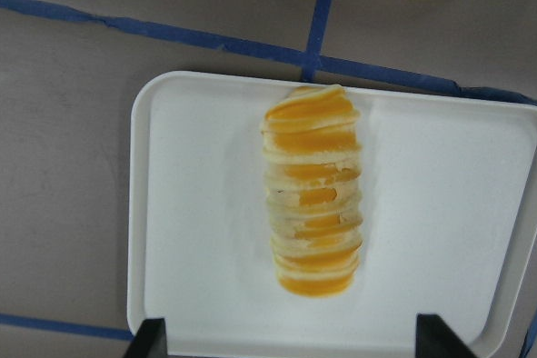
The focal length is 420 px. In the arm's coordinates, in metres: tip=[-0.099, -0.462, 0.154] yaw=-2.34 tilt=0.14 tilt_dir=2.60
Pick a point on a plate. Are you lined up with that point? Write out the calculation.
Plate: at (453, 184)
Going straight down, the gripper lands at: (268, 214)
Offset right in the picture ≈ 0.142 m
Offset up in the picture ≈ 0.011 m
Picture right, in the arm's axes = (cos(yaw), sin(yaw)) = (cos(-2.34), sin(-2.34)) = (-0.696, -0.718)
Picture up, in the arm's axes = (-sin(yaw), cos(yaw)) = (0.718, -0.696)
Move = offset right · picture right + offset up · picture up = 0.142 · (-0.696, -0.718) + 0.011 · (0.718, -0.696) = (-0.091, -0.110) m
New position = tip + move = (-0.099, -0.462) + (-0.091, -0.110) = (-0.190, -0.572) m
Distance to move = √((-0.091)² + (-0.110)²) = 0.143 m
Lined up (within 0.02 m)? 0.143 ≥ 0.02, so no
